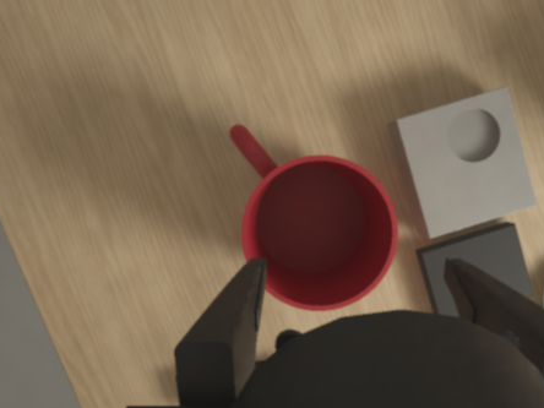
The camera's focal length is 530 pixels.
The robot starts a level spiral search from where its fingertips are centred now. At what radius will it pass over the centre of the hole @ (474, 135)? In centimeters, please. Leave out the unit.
10.2
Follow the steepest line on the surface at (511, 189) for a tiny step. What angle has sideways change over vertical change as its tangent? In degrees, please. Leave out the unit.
90
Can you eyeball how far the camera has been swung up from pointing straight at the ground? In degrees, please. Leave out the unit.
4
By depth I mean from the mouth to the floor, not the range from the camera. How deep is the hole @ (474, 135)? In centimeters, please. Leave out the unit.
0.5
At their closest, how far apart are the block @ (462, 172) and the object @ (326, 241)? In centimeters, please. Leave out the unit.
2.6
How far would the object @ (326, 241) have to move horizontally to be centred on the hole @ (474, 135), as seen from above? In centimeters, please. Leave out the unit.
10.6
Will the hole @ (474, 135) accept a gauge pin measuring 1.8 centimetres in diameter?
yes
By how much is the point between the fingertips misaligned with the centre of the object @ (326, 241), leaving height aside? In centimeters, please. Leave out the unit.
0.4
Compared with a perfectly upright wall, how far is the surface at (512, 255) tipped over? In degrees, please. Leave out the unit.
90
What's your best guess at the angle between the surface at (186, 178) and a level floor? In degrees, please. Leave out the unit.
0
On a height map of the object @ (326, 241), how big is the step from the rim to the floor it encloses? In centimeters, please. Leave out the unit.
7.7
